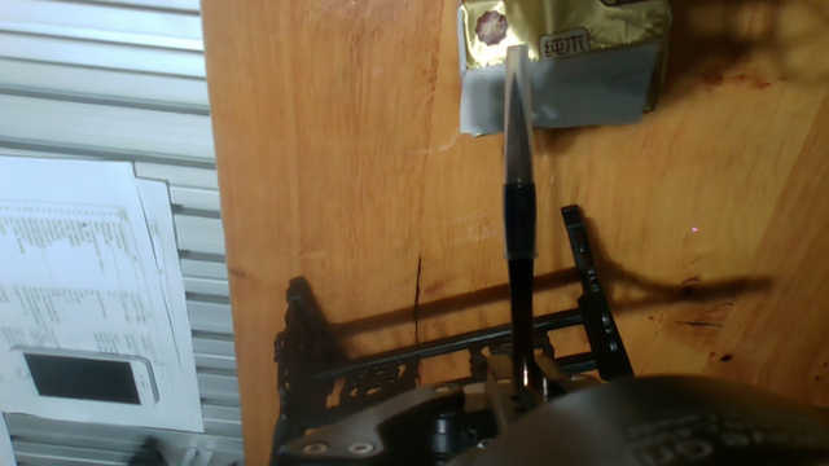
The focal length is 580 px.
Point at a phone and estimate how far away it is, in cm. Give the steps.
Pixel: (87, 376)
Edges: (19, 370), (154, 382)
Size in the image = √((154 − 19)² + (382 − 370)²) = 136 px
True size ≈ 13.8 cm
Distance from the camera = focal length × true size ÷ size in the image = 580 × 13.8 ÷ 136 = 58.9 cm
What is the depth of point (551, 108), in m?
0.373
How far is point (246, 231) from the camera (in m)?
0.497
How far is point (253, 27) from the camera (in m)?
0.411
